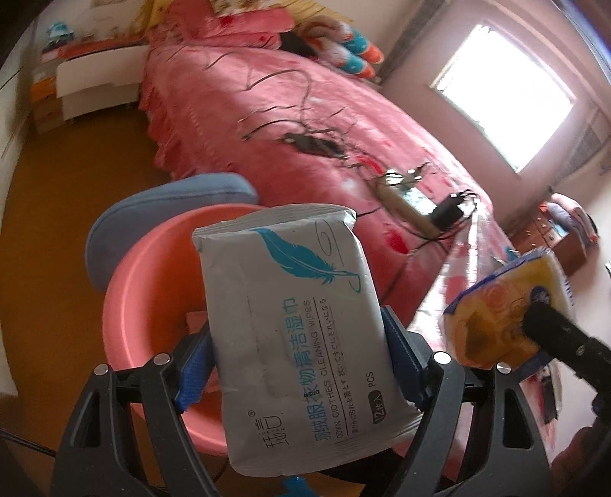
camera range to the spot at (498, 264) (centimetres) ... 23.7
camera range to the spot at (443, 74) (centimetres) ... 174.4
camera range to the spot at (338, 63) (centimetres) ... 136.5
camera range to the spot at (275, 127) (centimetres) ... 40.7
camera range to the spot at (267, 373) (centimetres) ... 8.6
camera range to the spot at (476, 232) (centimetres) ... 30.4
the spot at (255, 310) distance from lens (centimetres) ... 9.6
distance from the spot at (275, 127) to the spot at (498, 264) (centimetres) ... 44.3
